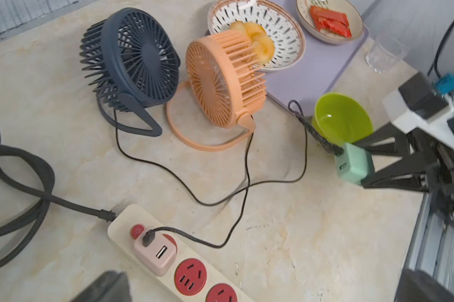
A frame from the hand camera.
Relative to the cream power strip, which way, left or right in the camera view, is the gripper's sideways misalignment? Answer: right
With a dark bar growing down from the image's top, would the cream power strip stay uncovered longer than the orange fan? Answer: yes
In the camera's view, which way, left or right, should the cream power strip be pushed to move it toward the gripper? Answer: right
